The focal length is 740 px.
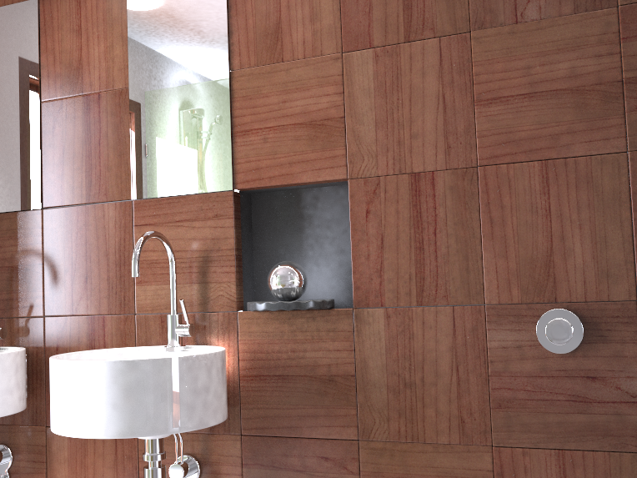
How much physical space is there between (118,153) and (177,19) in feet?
1.33

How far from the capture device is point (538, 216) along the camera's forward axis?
5.46ft

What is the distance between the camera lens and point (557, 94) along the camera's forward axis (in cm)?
166

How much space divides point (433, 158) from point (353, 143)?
0.20m

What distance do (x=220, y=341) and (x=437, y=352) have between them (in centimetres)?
57

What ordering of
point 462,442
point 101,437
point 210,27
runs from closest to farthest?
point 101,437 < point 462,442 < point 210,27

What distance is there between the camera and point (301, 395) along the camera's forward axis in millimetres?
1843

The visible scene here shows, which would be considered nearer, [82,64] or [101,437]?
[101,437]

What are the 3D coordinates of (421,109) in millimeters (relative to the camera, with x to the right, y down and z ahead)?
(245, -308, 1774)

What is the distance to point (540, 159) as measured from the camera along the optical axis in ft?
5.48

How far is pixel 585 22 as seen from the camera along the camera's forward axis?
5.41 feet

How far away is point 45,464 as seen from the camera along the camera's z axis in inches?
82.9

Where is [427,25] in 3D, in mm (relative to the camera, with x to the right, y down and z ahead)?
(259, -509, 1779)

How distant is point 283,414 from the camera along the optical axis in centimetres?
186

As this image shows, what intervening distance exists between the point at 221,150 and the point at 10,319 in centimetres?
85

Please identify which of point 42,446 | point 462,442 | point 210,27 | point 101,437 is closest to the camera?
point 101,437

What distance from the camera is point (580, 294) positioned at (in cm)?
162

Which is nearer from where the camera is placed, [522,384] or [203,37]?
[522,384]

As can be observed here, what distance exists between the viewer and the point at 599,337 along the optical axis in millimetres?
1605

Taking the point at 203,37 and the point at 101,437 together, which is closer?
the point at 101,437

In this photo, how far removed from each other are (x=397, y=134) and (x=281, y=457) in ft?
2.79

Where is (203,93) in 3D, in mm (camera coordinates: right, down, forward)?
(-311, -392, 1983)

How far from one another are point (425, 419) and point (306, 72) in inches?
35.5
